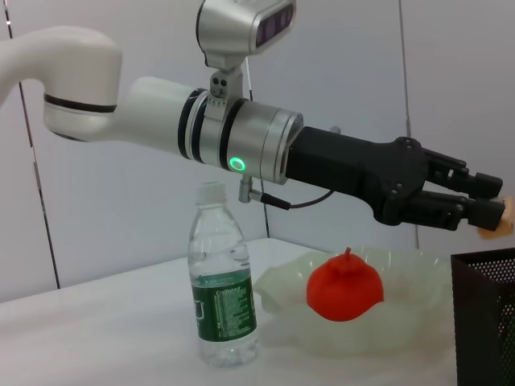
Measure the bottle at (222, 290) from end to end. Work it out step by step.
True span ≈ 18.0 cm
Edge pixels: (208, 182), (232, 366)
Span in the image = √((232 - 208)² + (366 - 182)²) = 186 px
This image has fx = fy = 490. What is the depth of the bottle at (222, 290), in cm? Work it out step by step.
Depth = focal length · true span / span in the image = 490 · 18.0 / 186 = 47.4 cm
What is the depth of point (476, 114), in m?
0.54
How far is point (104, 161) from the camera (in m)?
0.84
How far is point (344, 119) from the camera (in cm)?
73.0
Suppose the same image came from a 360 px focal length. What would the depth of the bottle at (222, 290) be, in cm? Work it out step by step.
Depth = focal length · true span / span in the image = 360 · 18.0 / 186 = 34.8 cm
